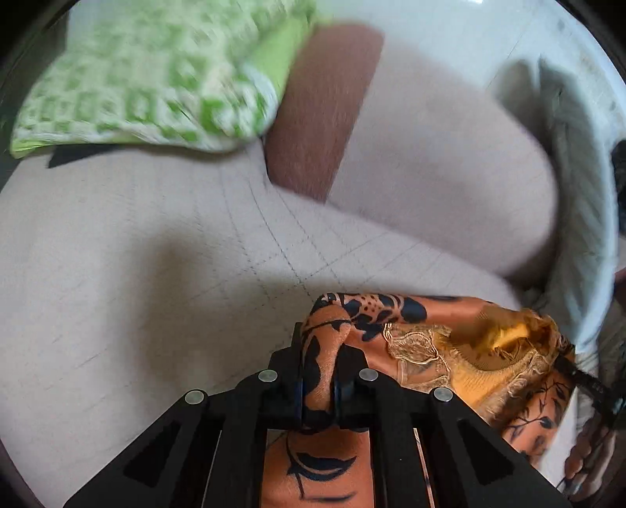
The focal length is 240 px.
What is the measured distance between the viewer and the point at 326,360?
0.278 ft

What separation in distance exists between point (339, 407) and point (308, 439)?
2.6 cm

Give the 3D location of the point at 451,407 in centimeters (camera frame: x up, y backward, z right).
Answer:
(-4.3, -5.6, 4.1)

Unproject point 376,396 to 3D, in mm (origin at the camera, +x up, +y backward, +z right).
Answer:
(-39, -64, 18)

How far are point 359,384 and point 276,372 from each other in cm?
2.8

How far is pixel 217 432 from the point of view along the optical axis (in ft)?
0.19

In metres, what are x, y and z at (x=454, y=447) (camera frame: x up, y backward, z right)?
(-0.047, -0.042, 0.036)

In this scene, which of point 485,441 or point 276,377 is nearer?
point 485,441

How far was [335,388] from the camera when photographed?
0.242 ft

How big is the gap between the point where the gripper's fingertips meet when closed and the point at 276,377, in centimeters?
5.8

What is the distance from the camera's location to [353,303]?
5.50 inches

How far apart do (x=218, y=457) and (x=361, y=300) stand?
0.12 metres

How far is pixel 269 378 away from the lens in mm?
74

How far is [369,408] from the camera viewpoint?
65 millimetres

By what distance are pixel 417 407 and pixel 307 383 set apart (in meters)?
0.04

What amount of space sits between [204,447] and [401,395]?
0.06 meters

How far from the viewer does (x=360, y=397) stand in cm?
7.0

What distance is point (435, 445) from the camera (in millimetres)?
50

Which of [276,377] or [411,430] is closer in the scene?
[411,430]

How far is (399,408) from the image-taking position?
0.192ft

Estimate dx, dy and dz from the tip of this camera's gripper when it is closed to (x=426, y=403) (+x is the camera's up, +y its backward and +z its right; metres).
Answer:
(-0.010, 0.066, 0.036)
